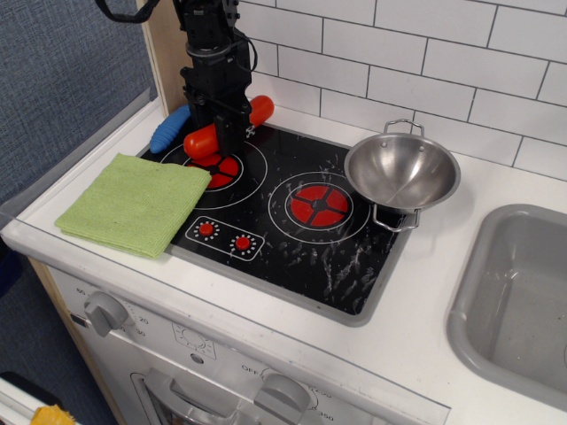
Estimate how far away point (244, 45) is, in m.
0.486
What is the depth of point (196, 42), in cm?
46.5
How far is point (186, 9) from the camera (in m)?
0.447
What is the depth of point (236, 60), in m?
0.490
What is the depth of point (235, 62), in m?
0.489
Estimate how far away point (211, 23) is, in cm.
45.0
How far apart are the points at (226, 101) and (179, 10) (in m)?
0.086
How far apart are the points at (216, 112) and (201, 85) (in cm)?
3.0
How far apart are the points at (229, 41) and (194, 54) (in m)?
0.034
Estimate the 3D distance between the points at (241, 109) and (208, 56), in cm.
5.3
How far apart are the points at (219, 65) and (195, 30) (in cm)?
3.7
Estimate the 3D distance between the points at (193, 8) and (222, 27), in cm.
2.9
